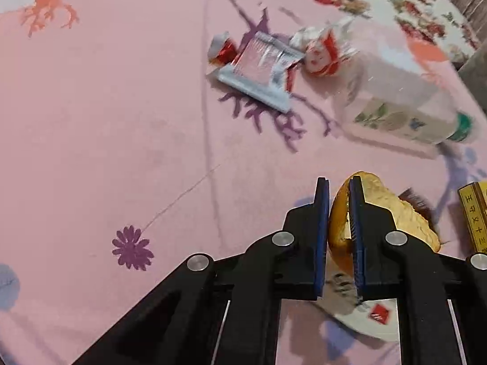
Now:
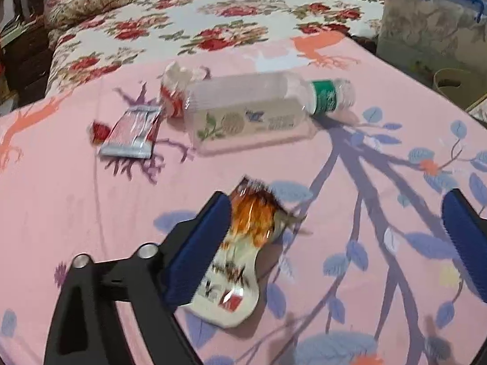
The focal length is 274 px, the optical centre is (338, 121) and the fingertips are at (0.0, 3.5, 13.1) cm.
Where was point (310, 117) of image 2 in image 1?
[442, 141]
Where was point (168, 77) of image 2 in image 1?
[340, 33]
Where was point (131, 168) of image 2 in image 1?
[259, 117]
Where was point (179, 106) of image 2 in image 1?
[330, 69]
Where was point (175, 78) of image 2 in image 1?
[348, 39]
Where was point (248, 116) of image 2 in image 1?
[411, 122]
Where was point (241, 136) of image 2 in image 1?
[389, 135]
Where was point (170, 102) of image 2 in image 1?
[331, 61]
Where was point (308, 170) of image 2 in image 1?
[434, 191]
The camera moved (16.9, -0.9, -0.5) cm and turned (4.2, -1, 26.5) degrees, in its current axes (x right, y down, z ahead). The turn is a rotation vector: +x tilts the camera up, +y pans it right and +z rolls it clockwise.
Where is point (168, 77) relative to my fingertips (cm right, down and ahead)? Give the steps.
Match in image 1: (340, 33)
Lens distortion: too large to triangulate
Depth ~ 26.9 cm
Right of the camera ~ -19.7 cm
Down from the camera ~ -5.1 cm
From the fingertips = (right, down, depth) - fingertips = (-19.7, -5.1, 26.9) - (0.0, 3.5, 13.1) = (-19.7, -8.6, 13.8) cm
Between the fingers? no
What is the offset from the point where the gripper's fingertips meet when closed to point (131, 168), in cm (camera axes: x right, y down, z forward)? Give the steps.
Match in image 1: (259, 117)
Lens distortion: too large to triangulate
Depth ~ 22.7 cm
Right of the camera ~ -22.1 cm
Down from the camera ~ 5.0 cm
From the fingertips = (right, down, depth) - fingertips = (-22.1, 5.0, 22.7) - (0.0, 3.5, 13.1) = (-22.1, 1.5, 9.6) cm
Between the fingers? no
